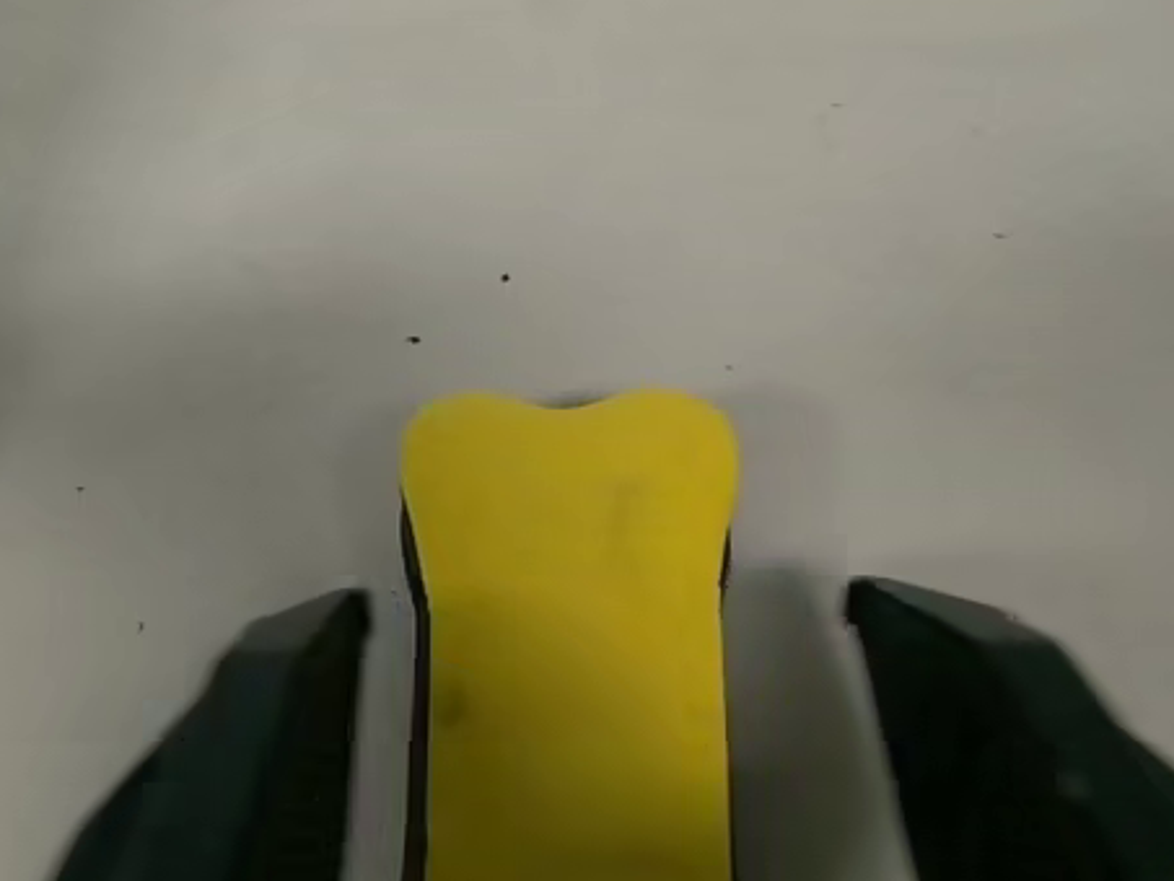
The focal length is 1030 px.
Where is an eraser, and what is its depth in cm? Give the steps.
Location: (571, 752)
Edges: (413, 764), (729, 764)
Apparent size = 729 − 413 = 316 px
True size ≈ 2.8 cm
Depth = focal length × true size ÷ apparent size = 1030 × 2.8 ÷ 316 = 9.1 cm
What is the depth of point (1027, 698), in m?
0.075
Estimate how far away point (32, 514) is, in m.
0.120
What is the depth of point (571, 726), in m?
0.088
